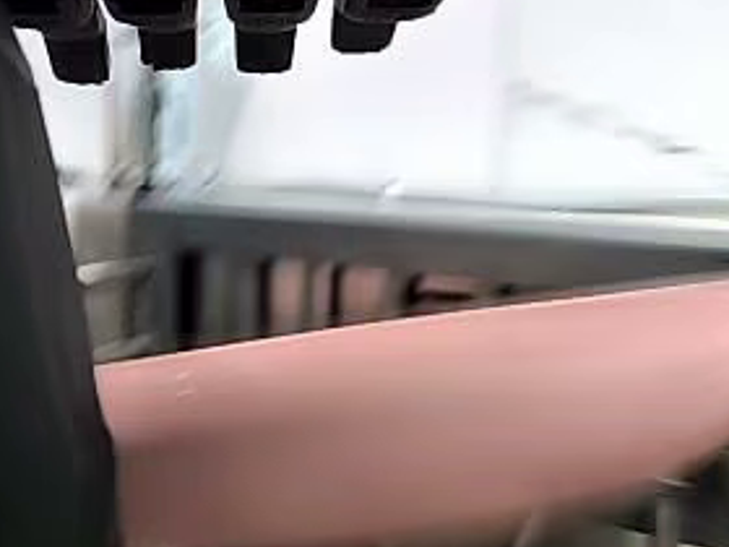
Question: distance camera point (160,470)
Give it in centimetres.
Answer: 15.1cm

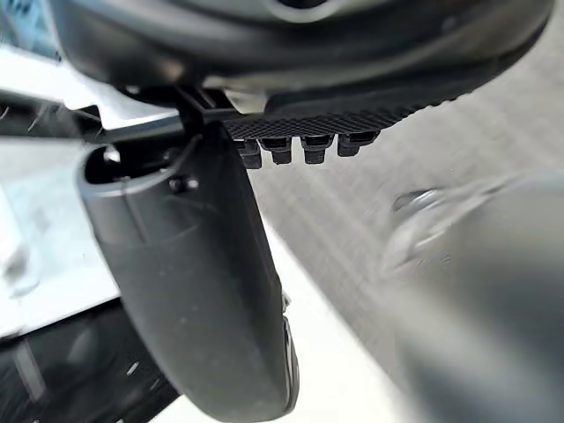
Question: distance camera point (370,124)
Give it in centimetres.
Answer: 7.3cm

